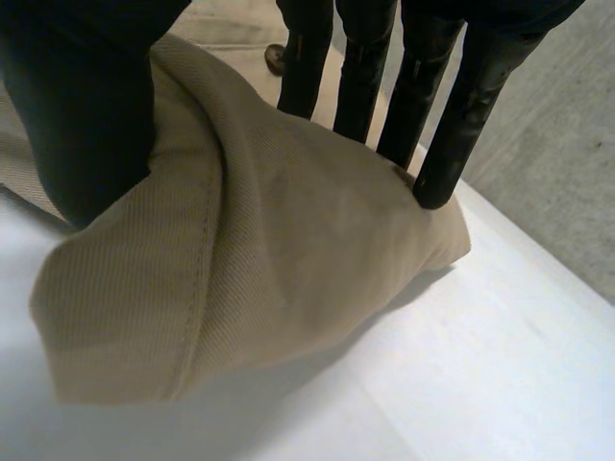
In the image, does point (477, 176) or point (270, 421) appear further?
point (477, 176)

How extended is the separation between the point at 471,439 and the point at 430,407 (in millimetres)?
20

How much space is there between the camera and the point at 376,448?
0.120 m

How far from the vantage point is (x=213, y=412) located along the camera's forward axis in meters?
0.101

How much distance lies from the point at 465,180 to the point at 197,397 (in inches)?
24.68

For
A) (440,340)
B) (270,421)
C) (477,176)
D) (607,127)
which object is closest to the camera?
(270,421)

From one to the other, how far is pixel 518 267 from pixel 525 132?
0.972 ft

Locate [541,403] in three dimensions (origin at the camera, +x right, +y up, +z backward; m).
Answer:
(0.125, -0.093, -0.197)

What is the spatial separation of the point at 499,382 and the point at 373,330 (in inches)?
3.11

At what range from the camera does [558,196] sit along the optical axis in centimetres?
55.3

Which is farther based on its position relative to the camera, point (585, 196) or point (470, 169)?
point (470, 169)

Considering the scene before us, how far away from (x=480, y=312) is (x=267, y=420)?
18.4cm

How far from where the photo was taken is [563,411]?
0.666 ft

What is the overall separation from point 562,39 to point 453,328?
0.550 metres

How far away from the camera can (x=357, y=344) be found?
0.155m

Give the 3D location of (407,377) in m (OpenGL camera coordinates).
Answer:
(0.043, -0.062, -0.155)

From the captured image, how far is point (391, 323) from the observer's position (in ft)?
0.590

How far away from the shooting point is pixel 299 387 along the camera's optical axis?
122 mm

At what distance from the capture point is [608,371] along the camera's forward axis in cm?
29.0

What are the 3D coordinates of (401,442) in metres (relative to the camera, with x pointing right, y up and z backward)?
(0.033, -0.073, -0.128)

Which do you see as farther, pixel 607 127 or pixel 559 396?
pixel 607 127

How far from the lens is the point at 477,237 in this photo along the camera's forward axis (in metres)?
0.382

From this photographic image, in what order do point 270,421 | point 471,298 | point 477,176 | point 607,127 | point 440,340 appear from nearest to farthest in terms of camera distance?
point 270,421 < point 440,340 < point 471,298 < point 607,127 < point 477,176
